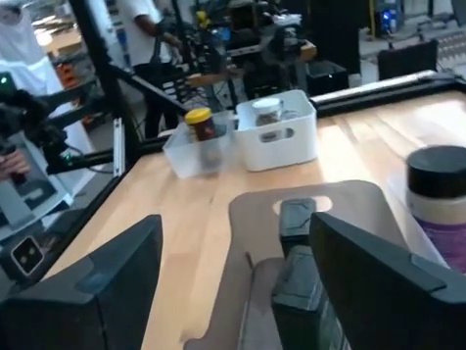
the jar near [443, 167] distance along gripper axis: 112 mm
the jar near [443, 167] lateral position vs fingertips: 158 mm right
